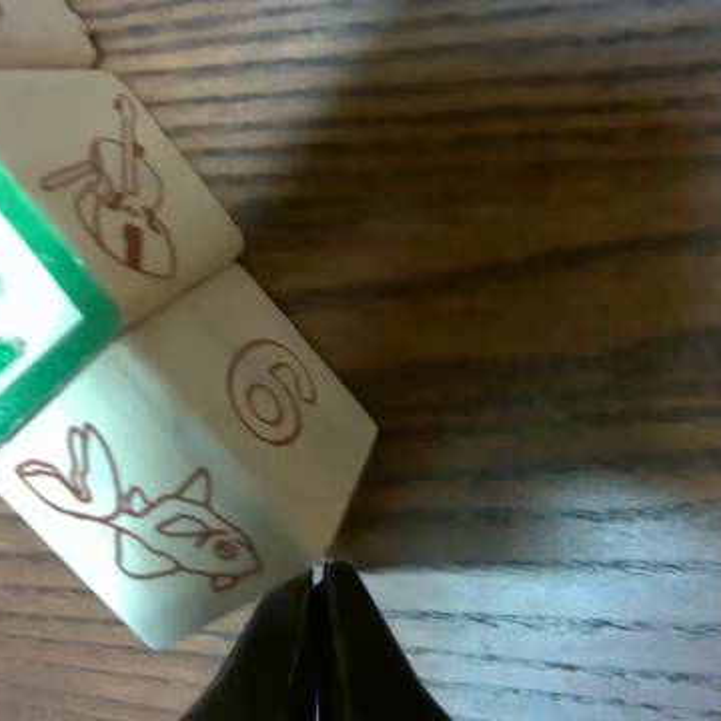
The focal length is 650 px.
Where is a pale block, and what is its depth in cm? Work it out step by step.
Position in the image: (175, 473)
Endpoints: (98, 355), (292, 574)
Apparent size = sqrt((292 - 98)^2 + (574 - 355)^2) = 293 px
True size ≈ 2.7 cm
Depth = focal length * true size / apparent size = 650 * 2.7 / 293 = 6.0 cm
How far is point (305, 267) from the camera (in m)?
0.087
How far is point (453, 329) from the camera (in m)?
0.084
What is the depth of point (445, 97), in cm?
7.4
